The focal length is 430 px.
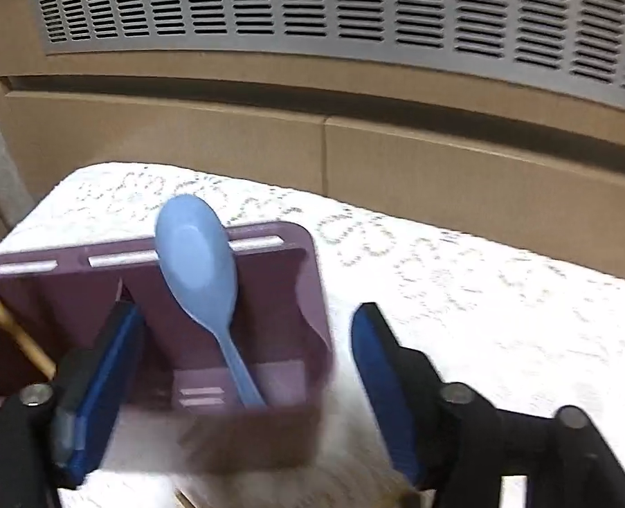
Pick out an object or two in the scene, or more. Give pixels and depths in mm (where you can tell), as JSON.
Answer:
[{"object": "purple utensil holder", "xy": [297, 282]}, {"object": "wood-fronted kitchen counter", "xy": [491, 171], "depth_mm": 278}, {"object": "white lace cloth", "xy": [491, 317]}, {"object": "blue spoon", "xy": [195, 261], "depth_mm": 181}]

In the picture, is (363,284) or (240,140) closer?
(363,284)

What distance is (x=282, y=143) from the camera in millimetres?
332

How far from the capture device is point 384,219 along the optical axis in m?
0.33

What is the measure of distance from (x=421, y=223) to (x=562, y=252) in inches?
4.71

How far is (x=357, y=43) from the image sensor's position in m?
0.25

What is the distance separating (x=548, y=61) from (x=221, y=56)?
22.9 centimetres

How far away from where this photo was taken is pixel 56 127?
1.403 ft

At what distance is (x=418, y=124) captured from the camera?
0.932ft

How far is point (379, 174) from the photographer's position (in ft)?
1.04

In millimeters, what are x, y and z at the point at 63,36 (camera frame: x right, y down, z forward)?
(-237, -207, 321)

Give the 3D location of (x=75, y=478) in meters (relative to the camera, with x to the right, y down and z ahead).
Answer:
(-0.043, 0.046, 0.065)

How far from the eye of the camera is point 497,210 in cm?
29.6

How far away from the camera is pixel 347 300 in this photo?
0.980ft

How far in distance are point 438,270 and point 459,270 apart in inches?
0.64

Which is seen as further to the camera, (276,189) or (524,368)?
(276,189)

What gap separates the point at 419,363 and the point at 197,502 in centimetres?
17.8
